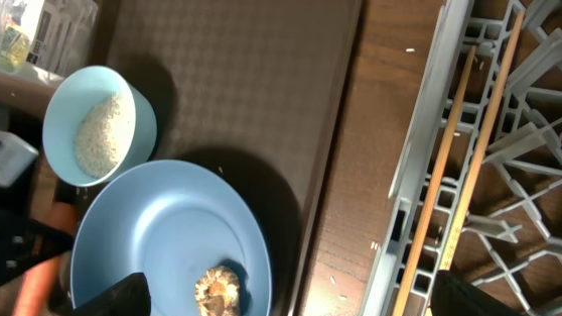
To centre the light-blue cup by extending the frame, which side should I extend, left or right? Left.
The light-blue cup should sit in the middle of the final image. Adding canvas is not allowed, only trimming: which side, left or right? Right.
